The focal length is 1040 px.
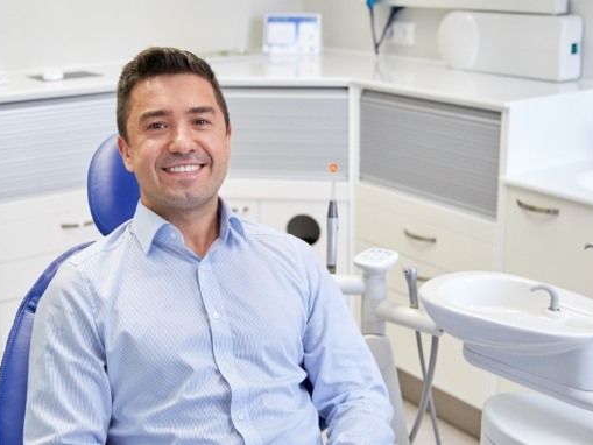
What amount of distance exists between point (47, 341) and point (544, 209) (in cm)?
153

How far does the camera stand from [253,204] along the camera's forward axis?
3.40m

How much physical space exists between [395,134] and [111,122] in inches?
35.0

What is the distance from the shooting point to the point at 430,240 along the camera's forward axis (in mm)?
3062

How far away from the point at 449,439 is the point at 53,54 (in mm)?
1876

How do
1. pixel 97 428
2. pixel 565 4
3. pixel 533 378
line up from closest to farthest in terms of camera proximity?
1. pixel 97 428
2. pixel 533 378
3. pixel 565 4

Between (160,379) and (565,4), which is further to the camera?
(565,4)

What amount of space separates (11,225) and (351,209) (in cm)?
106

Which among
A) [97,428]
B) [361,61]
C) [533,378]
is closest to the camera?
[97,428]

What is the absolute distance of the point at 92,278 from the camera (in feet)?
5.34

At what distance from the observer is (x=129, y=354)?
5.25ft

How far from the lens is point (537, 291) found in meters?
2.08

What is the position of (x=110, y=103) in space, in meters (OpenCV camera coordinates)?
(-0.59, -0.38, 3.24)

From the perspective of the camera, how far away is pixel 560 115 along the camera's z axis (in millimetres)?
2881

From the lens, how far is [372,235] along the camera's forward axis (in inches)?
129

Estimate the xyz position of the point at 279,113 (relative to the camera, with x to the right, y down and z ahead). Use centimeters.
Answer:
(-6, -35, 330)

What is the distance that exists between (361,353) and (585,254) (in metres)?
1.04

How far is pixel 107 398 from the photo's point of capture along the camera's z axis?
1.60 m

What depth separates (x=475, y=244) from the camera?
9.59 ft

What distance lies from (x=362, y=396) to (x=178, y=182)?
0.47 meters

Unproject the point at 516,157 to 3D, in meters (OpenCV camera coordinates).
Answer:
(0.58, -0.17, 2.79)

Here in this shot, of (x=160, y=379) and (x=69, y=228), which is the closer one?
(x=160, y=379)

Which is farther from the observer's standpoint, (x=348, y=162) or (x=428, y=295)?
(x=348, y=162)
